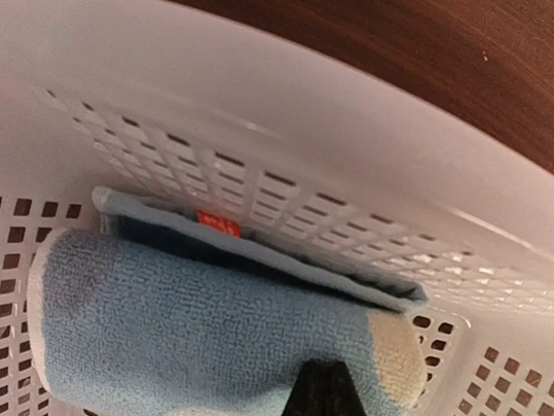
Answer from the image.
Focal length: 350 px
Prompt: Give me the fingertip distance to the white basket at (205, 112).
Response: 8.1 cm

Prompt: Tell me the sideways distance I'd have to cover to line up with the orange tag.
Response: left: 3.0 cm

Prompt: In the gripper's frame of reference, is the orange tag up or down from the jaws' axis, and how much?
Response: up: 3.6 cm

Prompt: Compute the distance along the gripper's forward axis from the finger tips to the orange tag.
Response: 2.7 cm

